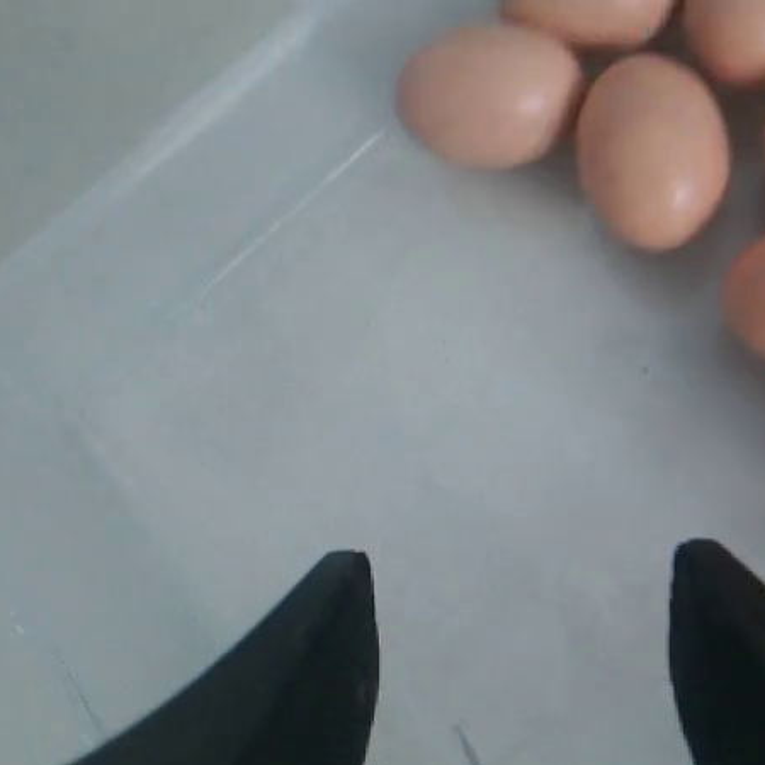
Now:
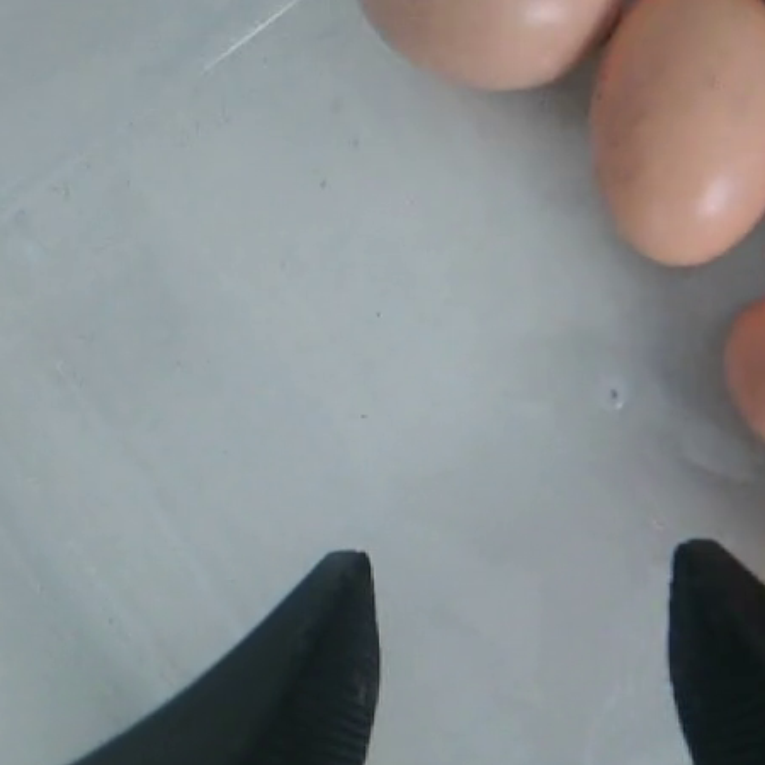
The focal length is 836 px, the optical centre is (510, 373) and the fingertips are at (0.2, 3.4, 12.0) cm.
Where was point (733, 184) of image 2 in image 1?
[688, 171]
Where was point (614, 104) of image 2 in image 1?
[587, 138]
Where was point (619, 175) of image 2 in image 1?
[601, 181]
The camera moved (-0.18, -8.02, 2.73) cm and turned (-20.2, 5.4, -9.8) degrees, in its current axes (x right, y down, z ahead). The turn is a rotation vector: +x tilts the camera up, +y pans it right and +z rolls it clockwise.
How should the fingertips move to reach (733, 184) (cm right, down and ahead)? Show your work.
Match in image 1: (688, 171)
Lens distortion: small
Corrected for the turn = (688, 171) rotated by (20.2, -5.4, 9.8) degrees = (692, -143)
Disparity in y = -143 - 184 = -327 px
Pixels from centre = -143 - 373 = -516 px
Depth = (focal length * move down - pixels from centre * move ahead) / disparity = (836 * (-8.02) - (-516) * 2.73) / (-327) = (-6704.72 - (-1408.68)) / (-327) = -5296.04 / (-327) = 16.2 cm
Right of the camera = (x - centre x) * depth / focal length = (733 - 510) * 16.2 / 836 = 4.3 cm
Down from the camera = (y - centre y) * depth / focal length = (184 - 373) * 16.2 / 836 = -3.7 cm
From the fingertips = (right, down, depth) - fingertips = (4.3, -3.7, 16.2) - (0.2, 3.4, 12.0) = (4.1, -7.1, 4.2) cm
Is that point where the fingertips would close? no
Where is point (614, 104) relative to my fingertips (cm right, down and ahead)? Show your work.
Match in image 1: (587, 138)
Lens distortion: small
Corrected for the turn = (587, 138) rotated by (20.2, -5.4, 9.8) degrees = (588, -213)
Disparity in y = -213 - 104 = -317 px
Pixels from centre = -213 - 373 = -586 px
Depth = (focal length * move down - pixels from centre * move ahead) / disparity = (836 * (-8.02) - (-586) * 2.73) / (-317) = (-6704.72 - (-1599.78)) / (-317) = -5104.94 / (-317) = 16.1 cm
Right of the camera = (x - centre x) * depth / focal length = (614 - 510) * 16.1 / 836 = 2.0 cm
Down from the camera = (y - centre y) * depth / focal length = (104 - 373) * 16.1 / 836 = -5.2 cm
From the fingertips = (right, down, depth) - fingertips = (2.0, -5.2, 16.1) - (0.2, 3.4, 12.0) = (1.8, -8.6, 4.1) cm
Is that point where the fingertips would close? no
